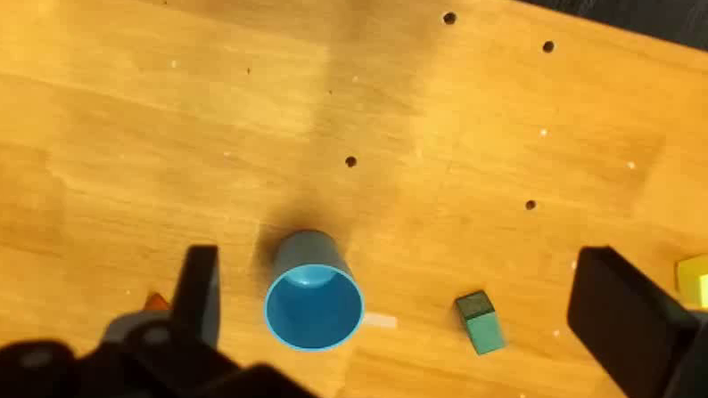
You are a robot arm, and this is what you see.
What is the distance between the camera and the surface at x=638, y=142? Answer in a sentence.

The surface at x=638, y=142 sits 56.7 cm from the camera.

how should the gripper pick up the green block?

pinch it gently by two opposite sides

How far does the blue cup seen at x=313, y=308 sit from the surface at x=159, y=164? Answer in a sentence.

The estimated distance from the blue cup seen at x=313, y=308 to the surface at x=159, y=164 is 18.4 cm.

Estimate the distance between the camera and the blue cup seen at x=313, y=308. Answer in a sentence.

The image puts the blue cup seen at x=313, y=308 at a depth of 57.6 cm.

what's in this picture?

a wooden tabletop with a few small holes in it, holding a blue cup, a green block, and partly visible yellow and orange objects near the dark gripper fingers.

Tell me how far into the scene the surface at x=159, y=164 sits, measured from the camera. Answer in a sentence.

By my estimate, the surface at x=159, y=164 is 53.5 cm from the camera.

